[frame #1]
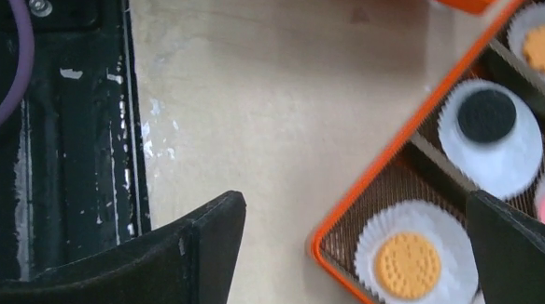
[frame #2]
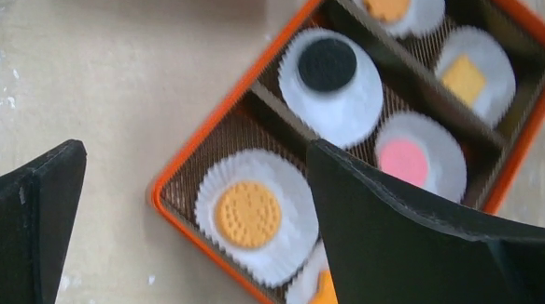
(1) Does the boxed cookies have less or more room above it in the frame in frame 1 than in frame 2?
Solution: More
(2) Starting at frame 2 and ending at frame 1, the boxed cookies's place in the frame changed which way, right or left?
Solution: Right
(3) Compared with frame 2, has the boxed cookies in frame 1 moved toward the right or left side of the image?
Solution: Right
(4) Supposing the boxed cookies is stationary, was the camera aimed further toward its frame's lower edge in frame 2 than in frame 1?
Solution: Yes
